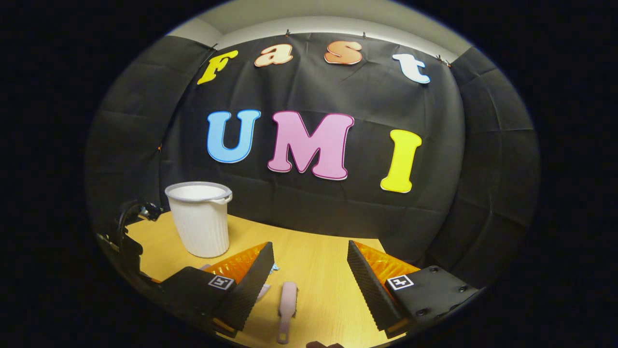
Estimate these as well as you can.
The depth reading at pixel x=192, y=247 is 13.0 in.
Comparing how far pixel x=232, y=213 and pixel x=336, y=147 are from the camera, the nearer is pixel x=336, y=147.
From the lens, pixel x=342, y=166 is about 24.5 in away.
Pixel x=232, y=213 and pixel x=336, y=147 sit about 25.8 in from each other.
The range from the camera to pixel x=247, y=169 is 27.1 in.
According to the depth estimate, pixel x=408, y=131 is 22.2 in from the camera.
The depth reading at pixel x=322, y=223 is 26.8 in.
